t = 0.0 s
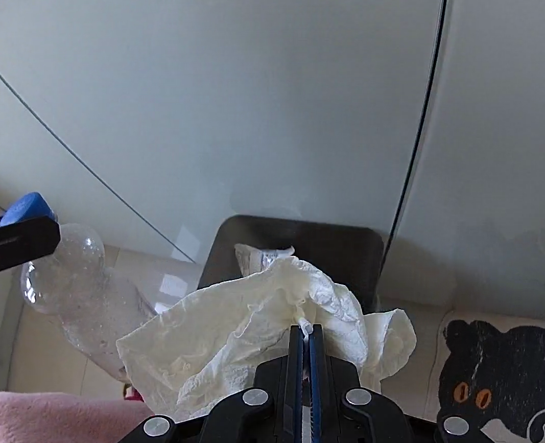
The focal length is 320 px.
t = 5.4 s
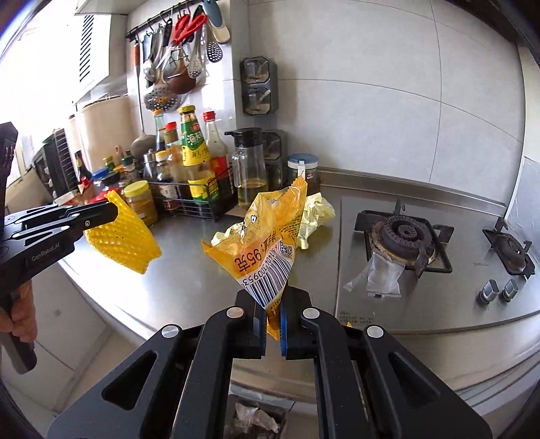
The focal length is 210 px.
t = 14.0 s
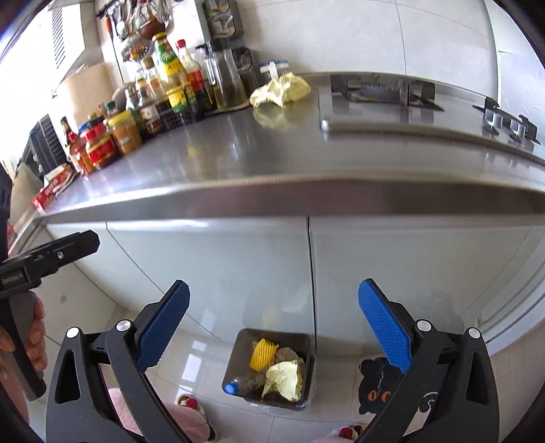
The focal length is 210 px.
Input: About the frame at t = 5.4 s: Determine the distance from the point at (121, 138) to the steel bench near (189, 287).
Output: 63.9 centimetres or so.
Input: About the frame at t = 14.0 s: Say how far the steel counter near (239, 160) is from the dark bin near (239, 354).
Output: Somewhere around 49.0 centimetres.
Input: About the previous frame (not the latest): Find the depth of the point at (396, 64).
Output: 38.1 centimetres.
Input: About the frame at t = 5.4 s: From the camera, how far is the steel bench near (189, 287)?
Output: About 31.8 centimetres from the camera.
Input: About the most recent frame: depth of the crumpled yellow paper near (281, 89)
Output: That's 33.8 centimetres.
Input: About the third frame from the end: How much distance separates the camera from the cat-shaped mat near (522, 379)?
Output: Maybe 47.3 centimetres.
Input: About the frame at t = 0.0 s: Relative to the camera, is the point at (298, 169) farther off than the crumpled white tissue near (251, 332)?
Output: yep
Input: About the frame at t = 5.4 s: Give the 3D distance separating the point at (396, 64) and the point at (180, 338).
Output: I get 71.2 centimetres.
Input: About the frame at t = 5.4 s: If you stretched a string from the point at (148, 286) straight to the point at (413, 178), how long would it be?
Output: About 77.5 centimetres, straight-line.
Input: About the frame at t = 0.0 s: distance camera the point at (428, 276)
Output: 41.8 centimetres, roughly.
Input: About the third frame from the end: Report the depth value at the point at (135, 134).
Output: Looks like 28.1 centimetres.
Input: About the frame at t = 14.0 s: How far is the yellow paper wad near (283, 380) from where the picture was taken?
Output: Estimated at 41.6 centimetres.
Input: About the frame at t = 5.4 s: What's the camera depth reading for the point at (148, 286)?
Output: Looks like 31.7 centimetres.
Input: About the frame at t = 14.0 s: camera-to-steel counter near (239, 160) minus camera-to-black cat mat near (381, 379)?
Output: Depth difference is -36.7 centimetres.
